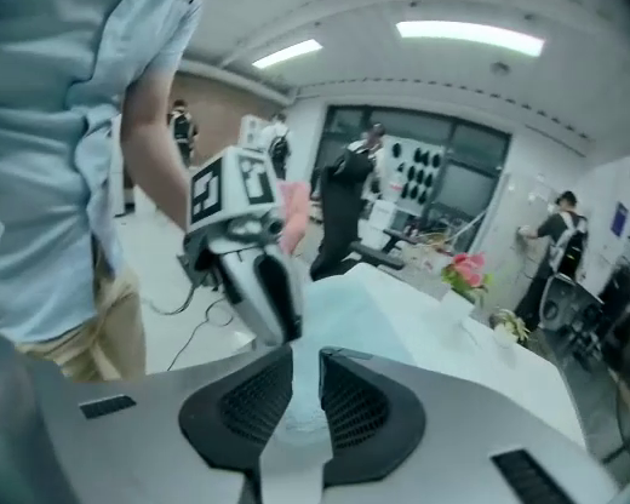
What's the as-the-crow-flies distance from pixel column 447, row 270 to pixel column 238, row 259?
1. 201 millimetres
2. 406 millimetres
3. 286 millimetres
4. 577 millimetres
2.
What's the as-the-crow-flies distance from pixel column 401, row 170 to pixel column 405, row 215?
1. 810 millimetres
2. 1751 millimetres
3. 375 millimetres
1.
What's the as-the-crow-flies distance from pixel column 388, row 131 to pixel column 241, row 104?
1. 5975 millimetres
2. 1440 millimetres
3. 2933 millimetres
3.
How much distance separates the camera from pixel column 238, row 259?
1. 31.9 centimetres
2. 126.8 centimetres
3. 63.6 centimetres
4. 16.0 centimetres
4.
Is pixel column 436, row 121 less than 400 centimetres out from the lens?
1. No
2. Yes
2.
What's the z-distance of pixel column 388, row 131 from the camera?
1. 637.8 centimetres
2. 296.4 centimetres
2.
